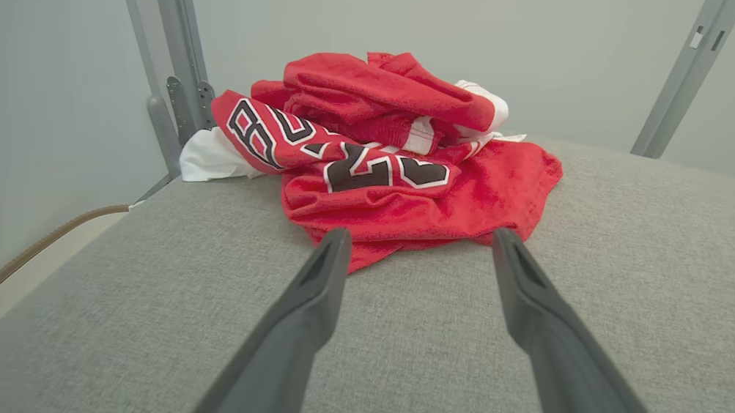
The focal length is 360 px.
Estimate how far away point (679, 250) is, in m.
0.263
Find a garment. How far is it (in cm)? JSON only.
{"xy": [379, 100], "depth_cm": 25.5}
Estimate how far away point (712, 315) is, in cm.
21.7
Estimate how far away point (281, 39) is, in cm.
69.3
